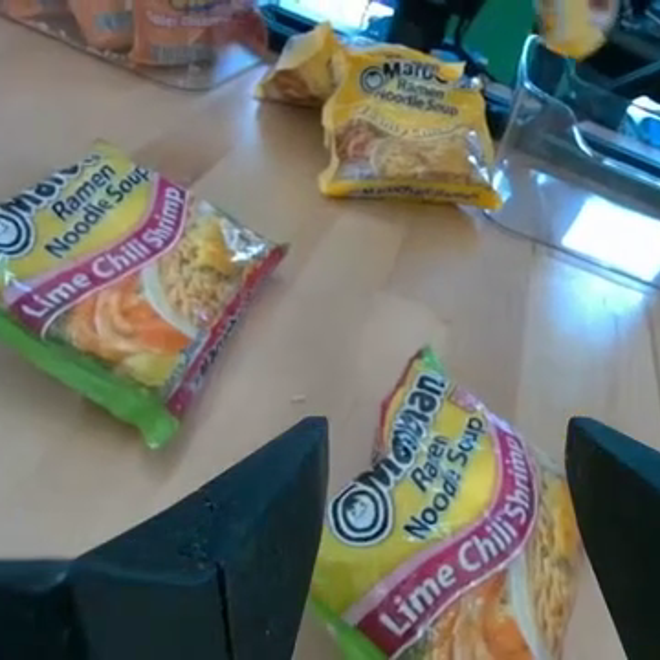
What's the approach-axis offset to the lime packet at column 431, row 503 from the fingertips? approximately 8.1 cm
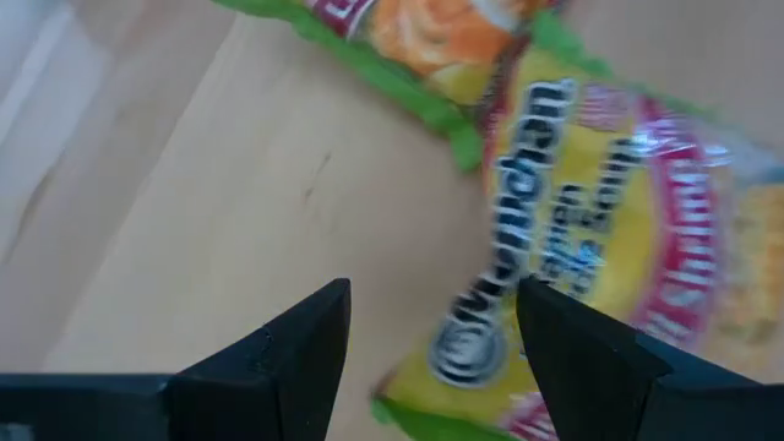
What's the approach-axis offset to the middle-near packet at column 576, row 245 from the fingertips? approximately 1.1 cm
